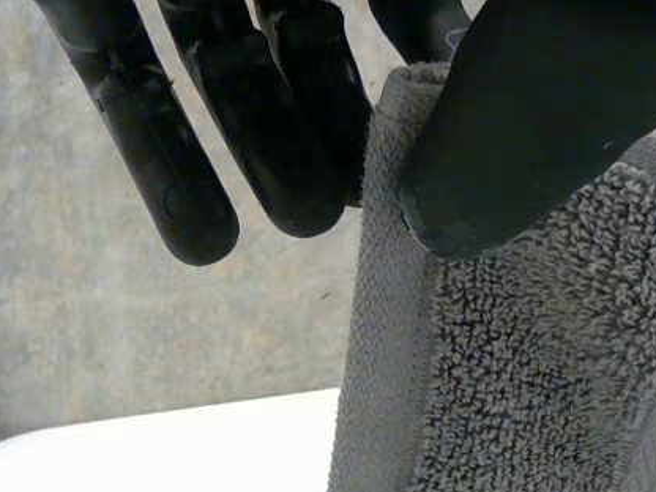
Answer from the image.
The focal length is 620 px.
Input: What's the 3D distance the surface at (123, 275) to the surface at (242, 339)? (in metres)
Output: Roughly 0.138 metres
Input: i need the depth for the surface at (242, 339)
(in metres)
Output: Roughly 0.666 metres
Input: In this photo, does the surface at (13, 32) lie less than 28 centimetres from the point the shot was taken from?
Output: No
